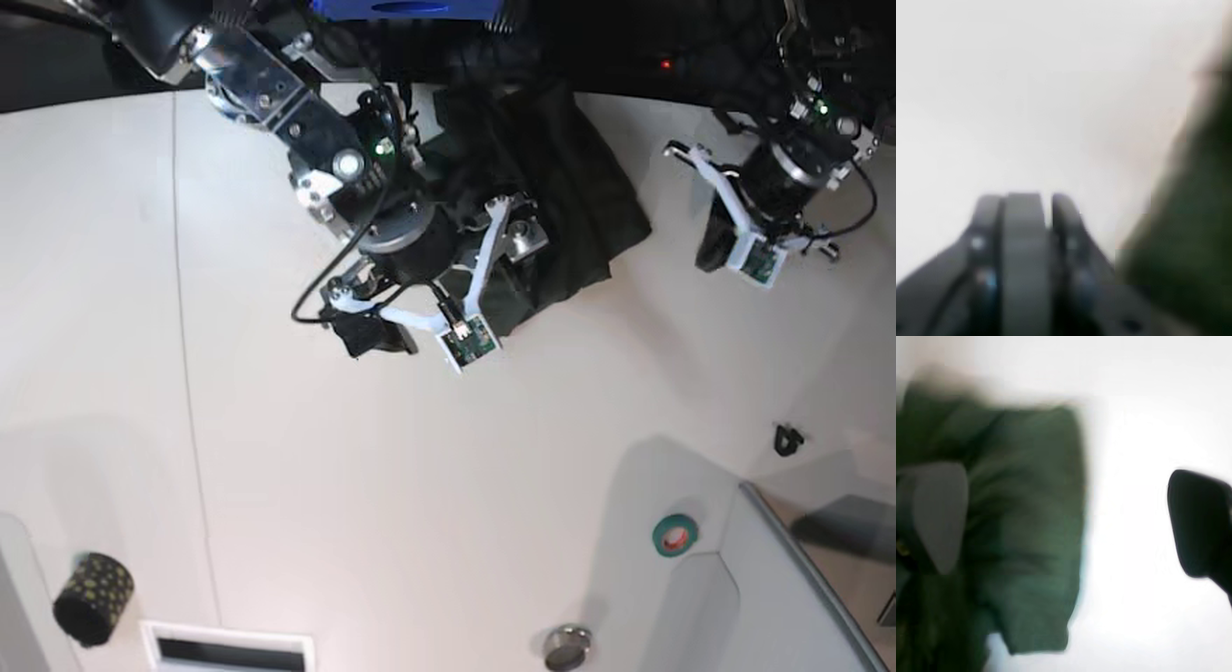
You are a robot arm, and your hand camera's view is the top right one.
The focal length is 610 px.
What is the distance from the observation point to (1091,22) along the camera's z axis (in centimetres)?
21.9

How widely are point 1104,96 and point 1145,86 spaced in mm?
14

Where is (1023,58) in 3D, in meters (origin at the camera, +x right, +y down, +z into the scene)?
(-0.015, -0.038, 0.222)

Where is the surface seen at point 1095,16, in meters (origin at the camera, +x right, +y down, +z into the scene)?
(0.010, -0.051, 0.219)

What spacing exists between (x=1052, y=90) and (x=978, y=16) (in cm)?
4.0

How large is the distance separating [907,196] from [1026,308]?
13.8 centimetres

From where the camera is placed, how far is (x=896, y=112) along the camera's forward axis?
0.229 m

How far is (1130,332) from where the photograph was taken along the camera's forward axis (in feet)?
0.262

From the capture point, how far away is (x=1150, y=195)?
20.3 cm

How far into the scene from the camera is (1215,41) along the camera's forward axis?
21.0 cm

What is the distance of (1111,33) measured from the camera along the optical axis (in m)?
0.217

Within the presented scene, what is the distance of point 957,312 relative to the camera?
86mm

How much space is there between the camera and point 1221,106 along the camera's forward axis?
0.674 feet

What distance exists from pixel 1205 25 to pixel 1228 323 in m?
0.097

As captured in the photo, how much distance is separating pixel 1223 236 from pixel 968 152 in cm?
9.3

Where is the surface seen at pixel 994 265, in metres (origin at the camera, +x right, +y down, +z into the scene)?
(-0.012, 0.016, 0.098)

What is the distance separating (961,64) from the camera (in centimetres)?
22.6

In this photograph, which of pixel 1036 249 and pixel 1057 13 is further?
pixel 1057 13
